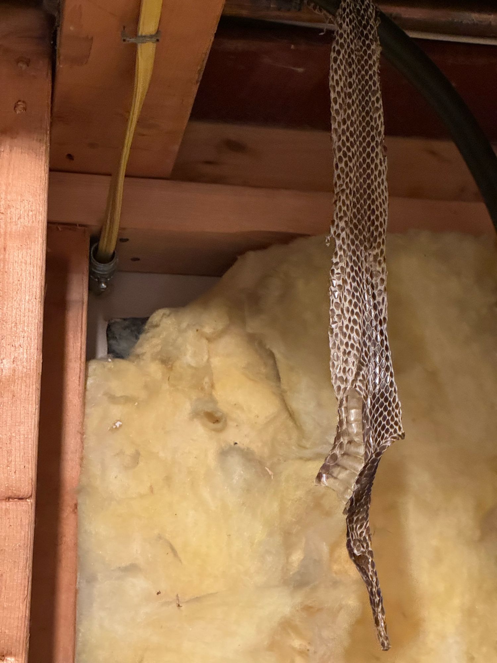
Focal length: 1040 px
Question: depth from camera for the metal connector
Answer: 27.7 inches.

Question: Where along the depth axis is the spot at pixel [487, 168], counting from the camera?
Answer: 25.8 inches.

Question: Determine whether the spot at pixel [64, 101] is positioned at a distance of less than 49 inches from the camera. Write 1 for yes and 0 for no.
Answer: 1

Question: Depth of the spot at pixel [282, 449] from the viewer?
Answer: 26.7 inches.

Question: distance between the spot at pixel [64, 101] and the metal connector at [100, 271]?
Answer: 4.8 inches.

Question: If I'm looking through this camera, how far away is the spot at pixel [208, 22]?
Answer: 22.9 inches.

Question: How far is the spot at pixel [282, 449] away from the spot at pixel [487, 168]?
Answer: 8.7 inches.

